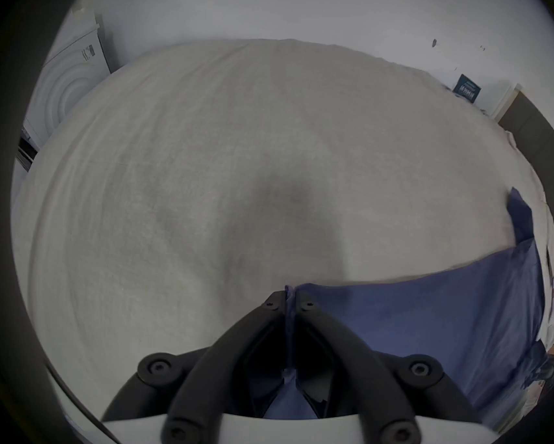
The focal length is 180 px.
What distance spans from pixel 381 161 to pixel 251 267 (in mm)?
170

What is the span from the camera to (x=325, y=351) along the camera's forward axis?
0.061 meters

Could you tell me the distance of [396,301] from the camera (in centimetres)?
12.1

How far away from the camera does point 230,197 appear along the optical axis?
0.493 ft

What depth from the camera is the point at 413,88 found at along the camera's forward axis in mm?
305

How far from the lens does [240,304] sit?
11.9cm

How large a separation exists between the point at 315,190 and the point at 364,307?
0.343 ft

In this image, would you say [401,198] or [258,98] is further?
[258,98]

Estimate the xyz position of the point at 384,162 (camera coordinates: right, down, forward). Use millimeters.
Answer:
(117, -65, 171)

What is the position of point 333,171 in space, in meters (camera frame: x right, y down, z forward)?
(0.053, -0.047, 0.162)

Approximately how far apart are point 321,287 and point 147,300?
0.137 metres

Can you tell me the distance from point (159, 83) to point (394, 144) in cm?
44.9

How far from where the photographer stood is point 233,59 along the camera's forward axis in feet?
0.992

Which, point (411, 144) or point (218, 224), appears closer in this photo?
point (218, 224)

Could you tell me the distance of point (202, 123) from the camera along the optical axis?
18.9 centimetres

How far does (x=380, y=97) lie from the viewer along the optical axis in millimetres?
241

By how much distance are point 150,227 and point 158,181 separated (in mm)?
48

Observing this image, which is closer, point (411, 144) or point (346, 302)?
point (346, 302)

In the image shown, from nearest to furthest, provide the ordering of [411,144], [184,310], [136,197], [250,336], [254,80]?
[250,336] → [184,310] → [136,197] → [411,144] → [254,80]

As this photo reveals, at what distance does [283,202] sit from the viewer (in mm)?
149

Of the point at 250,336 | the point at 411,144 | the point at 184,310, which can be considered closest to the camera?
the point at 250,336

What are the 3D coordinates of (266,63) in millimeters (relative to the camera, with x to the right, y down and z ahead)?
(-29, -324, 284)
